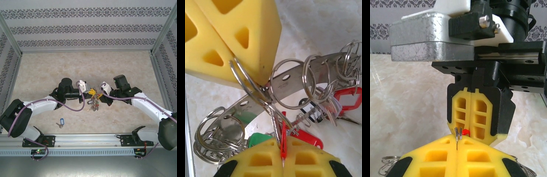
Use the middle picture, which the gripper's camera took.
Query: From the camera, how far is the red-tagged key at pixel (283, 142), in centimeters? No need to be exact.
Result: Depth: 7 centimeters.
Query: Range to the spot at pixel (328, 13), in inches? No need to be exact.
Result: It's roughly 11 inches from the lens.
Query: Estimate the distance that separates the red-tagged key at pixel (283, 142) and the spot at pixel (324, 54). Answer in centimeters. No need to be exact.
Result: Roughly 22 centimeters.
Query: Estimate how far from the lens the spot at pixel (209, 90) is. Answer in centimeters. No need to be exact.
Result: Its depth is about 30 centimeters.
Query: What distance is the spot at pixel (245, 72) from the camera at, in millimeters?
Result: The camera is 49 millimeters from the spot at pixel (245, 72).
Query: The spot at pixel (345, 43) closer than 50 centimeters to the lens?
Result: yes
